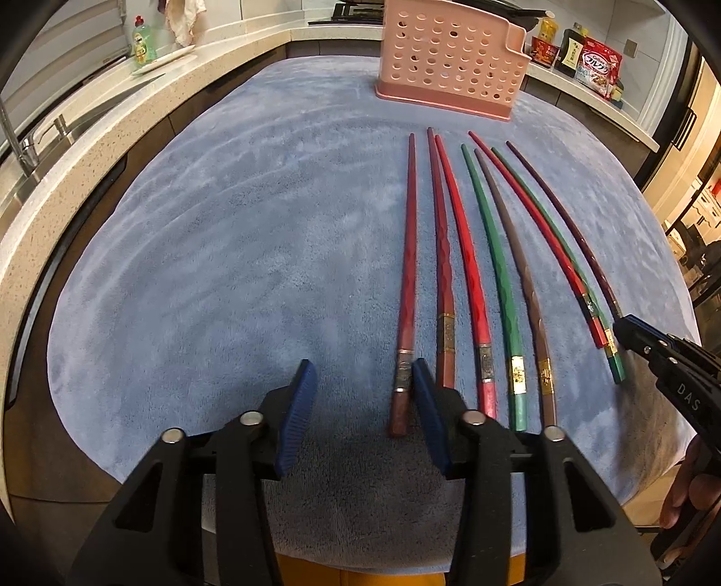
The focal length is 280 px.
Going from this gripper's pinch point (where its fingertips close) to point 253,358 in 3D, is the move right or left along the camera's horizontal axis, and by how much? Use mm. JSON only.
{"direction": "left", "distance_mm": 50}

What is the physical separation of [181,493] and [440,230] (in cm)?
17.6

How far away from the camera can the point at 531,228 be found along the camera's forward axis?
0.580ft

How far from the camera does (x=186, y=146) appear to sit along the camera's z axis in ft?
0.69

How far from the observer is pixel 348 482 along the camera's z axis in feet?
0.32

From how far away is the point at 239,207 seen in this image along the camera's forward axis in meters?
0.17

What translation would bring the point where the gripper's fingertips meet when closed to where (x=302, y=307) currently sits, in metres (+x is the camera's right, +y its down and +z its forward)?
(-0.029, -0.027, 0.004)

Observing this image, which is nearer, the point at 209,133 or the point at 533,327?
the point at 533,327

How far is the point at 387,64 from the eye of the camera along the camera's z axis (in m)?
0.24

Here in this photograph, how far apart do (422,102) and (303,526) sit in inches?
15.24

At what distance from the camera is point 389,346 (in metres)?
0.13

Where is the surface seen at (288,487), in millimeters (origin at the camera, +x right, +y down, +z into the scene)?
(-31, 83, 94)

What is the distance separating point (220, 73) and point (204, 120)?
0.17 m

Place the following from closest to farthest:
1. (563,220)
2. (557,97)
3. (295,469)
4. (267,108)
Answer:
(295,469), (563,220), (267,108), (557,97)

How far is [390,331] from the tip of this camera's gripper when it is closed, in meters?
0.02

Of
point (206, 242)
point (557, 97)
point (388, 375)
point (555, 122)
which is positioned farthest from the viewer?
point (557, 97)

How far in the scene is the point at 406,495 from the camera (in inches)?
3.72

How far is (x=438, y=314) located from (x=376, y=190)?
96 millimetres

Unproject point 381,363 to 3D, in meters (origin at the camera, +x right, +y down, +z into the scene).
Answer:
(0.009, 0.032, 0.124)

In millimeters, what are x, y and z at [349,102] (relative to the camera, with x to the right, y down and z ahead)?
(-14, -213, 258)

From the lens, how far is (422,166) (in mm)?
199

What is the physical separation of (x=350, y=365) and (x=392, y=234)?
0.266 ft

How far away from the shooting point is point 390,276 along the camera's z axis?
0.15 meters

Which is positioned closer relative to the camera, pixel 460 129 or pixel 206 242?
pixel 206 242

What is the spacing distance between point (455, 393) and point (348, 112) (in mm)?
275

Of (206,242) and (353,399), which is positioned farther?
(206,242)

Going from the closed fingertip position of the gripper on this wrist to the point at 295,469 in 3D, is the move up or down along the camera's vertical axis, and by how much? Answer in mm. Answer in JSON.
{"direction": "down", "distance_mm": 40}
